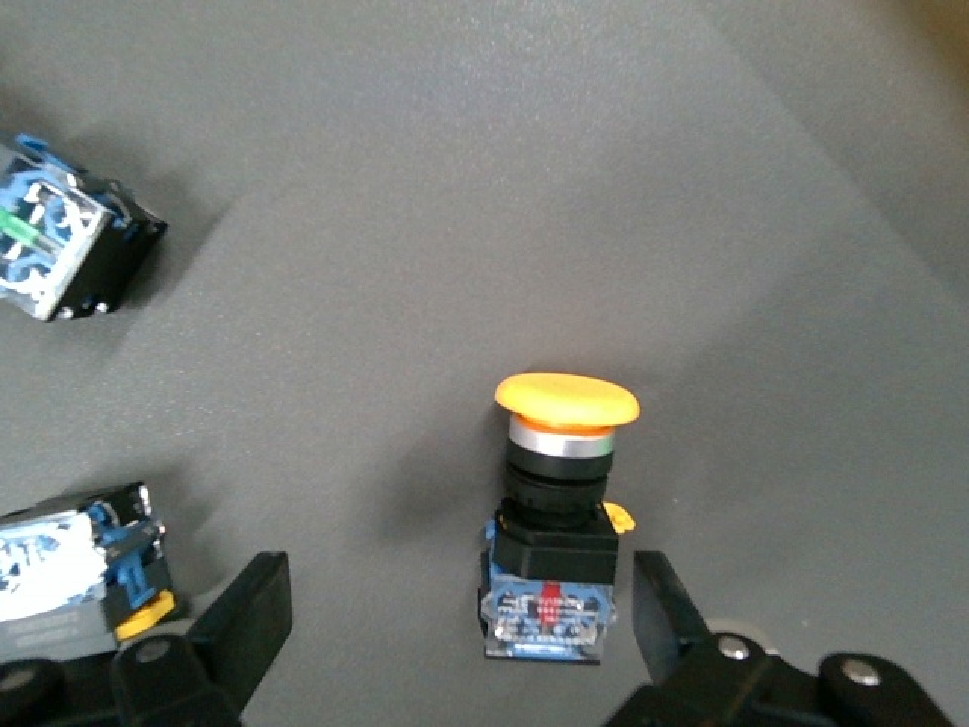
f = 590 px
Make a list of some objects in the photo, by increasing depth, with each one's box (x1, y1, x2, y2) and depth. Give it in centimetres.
1. black blue electrical component: [0, 133, 167, 321]; 14.1 cm
2. black blue electrical component: [0, 483, 176, 660]; 14.9 cm
3. yellow push button switch: [495, 373, 640, 433]; 15.1 cm
4. black blue electrical component: [478, 373, 639, 662]; 15.3 cm

